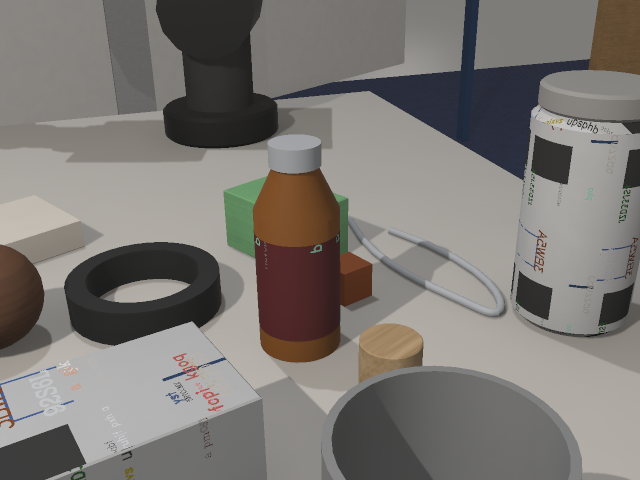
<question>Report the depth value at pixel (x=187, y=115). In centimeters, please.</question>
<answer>80.8 centimetres</answer>
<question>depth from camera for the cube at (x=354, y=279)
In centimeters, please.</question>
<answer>48.3 centimetres</answer>
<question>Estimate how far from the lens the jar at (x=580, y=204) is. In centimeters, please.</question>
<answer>40.7 centimetres</answer>
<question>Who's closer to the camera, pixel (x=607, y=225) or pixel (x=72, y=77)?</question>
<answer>pixel (x=607, y=225)</answer>
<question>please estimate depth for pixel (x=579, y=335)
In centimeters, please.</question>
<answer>44.4 centimetres</answer>
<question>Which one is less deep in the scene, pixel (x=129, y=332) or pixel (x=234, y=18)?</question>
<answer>pixel (x=129, y=332)</answer>
